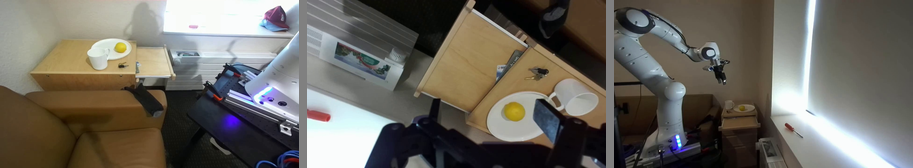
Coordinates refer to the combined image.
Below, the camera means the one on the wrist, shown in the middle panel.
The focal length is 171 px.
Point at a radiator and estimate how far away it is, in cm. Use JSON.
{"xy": [365, 58], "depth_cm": 68.1}
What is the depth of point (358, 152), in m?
0.734
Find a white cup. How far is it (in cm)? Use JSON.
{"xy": [571, 95], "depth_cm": 53.8}
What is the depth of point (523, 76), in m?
0.586
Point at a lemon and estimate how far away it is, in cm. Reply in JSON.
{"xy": [514, 111], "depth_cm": 61.1}
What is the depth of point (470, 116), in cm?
68.8
